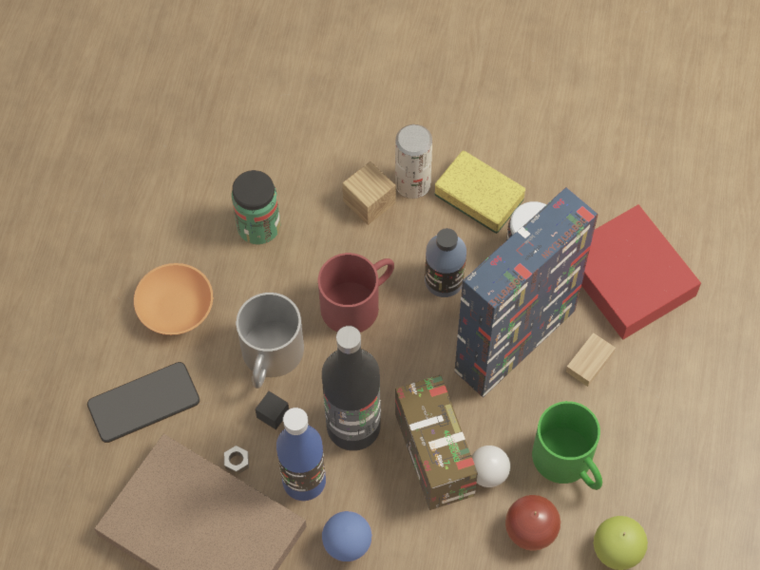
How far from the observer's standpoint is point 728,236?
242.6cm

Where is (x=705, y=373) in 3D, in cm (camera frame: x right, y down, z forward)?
(46.3, 12.6, 232.9)

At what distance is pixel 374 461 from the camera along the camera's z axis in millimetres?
2274

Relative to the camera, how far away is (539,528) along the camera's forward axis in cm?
216.3

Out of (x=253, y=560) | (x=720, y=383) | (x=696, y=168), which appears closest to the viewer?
(x=253, y=560)

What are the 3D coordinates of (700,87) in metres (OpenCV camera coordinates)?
(0.497, -0.306, 2.541)

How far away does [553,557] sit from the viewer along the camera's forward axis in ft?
7.259

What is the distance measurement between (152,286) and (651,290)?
719 millimetres

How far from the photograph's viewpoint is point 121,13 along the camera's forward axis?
102.70 inches

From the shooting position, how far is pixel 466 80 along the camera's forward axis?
2.549 meters

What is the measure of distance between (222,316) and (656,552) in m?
0.698

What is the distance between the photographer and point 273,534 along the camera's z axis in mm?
2195

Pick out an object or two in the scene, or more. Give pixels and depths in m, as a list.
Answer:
- ball [347,536]: 2.159 m
- bowl [173,298]: 2.382 m

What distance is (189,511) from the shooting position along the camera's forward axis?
7.250 ft

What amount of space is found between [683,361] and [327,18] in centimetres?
78.8

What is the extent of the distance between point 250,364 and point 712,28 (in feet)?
3.012

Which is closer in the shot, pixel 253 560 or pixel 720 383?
pixel 253 560

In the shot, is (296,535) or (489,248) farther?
(489,248)
